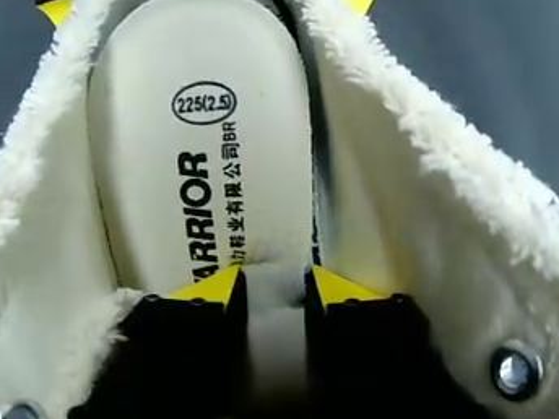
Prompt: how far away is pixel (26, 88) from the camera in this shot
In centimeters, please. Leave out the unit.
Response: 10.5

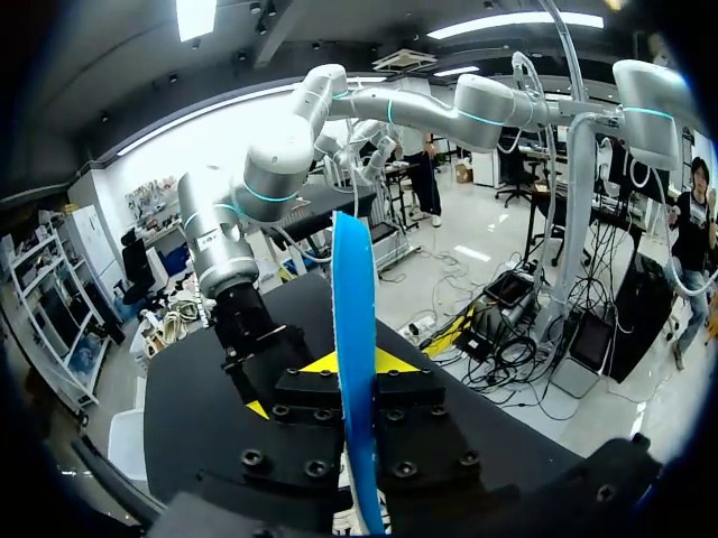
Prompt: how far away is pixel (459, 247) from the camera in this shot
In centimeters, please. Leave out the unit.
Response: 216.1

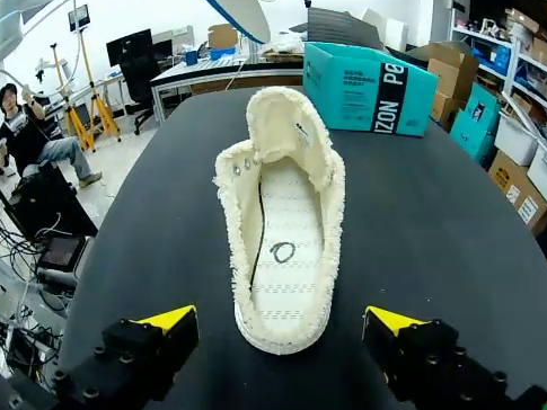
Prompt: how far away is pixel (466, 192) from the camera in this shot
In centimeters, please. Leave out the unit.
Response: 30.1

